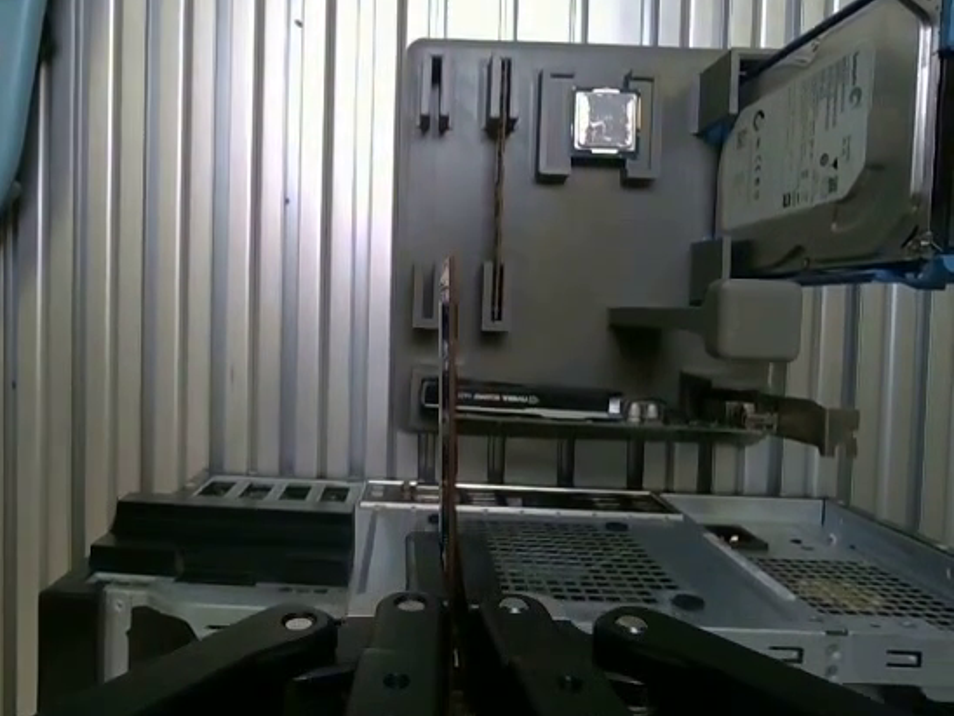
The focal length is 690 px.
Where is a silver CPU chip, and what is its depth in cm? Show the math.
Position in the image: (606, 115)
Edges: (605, 87), (605, 154)
Size in pixels = 154 − 87 = 67 px
True size ≈ 3.5 cm
Distance = focal length × true size ÷ size in pixels = 690 × 3.5 ÷ 67 = 36.0 cm
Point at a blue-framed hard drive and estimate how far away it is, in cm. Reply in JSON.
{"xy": [822, 110], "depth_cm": 28.1}
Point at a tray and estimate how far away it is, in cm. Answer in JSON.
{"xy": [571, 283], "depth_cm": 37.6}
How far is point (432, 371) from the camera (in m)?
0.37
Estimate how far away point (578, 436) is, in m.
0.39
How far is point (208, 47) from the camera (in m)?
0.38
